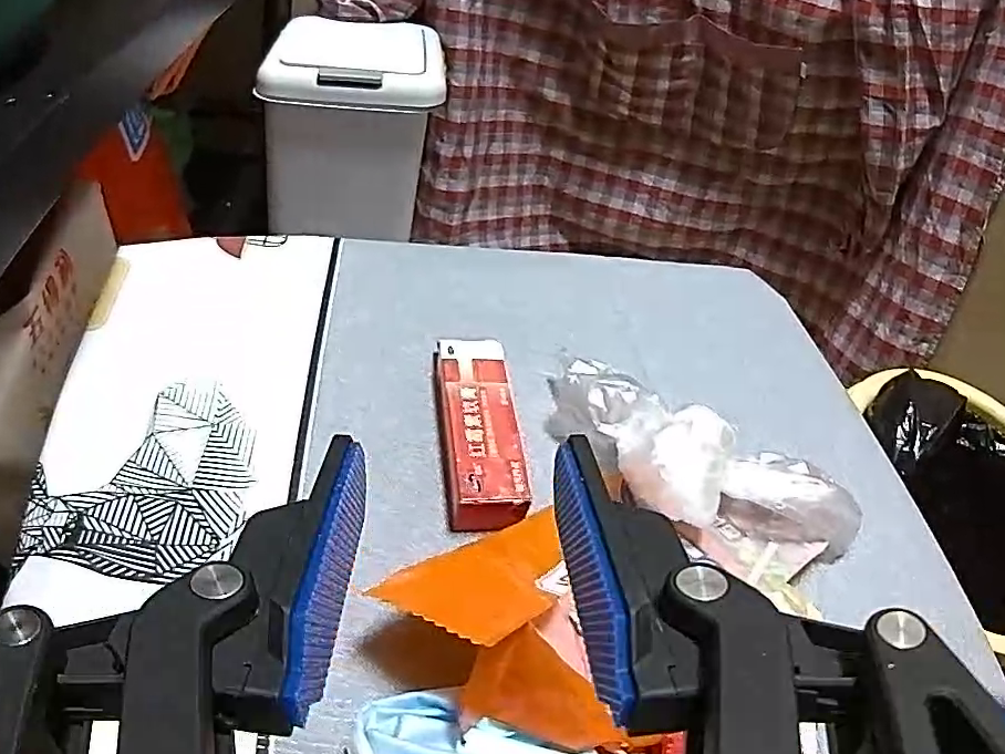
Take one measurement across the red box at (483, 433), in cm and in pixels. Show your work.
Physical size ≈ 3.7 cm
Opposite edges: (442, 437), (518, 430)
Size in the image = √((518 − 442)² + (437 − 430)²) = 76 px
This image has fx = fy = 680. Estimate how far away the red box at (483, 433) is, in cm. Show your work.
Distance from the camera = focal length × physical size / size in the image = 680 × 3.7 / 76 = 33.1 cm
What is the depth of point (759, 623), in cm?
6.6
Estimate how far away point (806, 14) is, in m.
0.68
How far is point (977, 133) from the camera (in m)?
0.59
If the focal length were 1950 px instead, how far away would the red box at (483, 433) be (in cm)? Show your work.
Distance from the camera = focal length × physical size / size in the image = 1950 × 3.7 / 76 = 94.9 cm
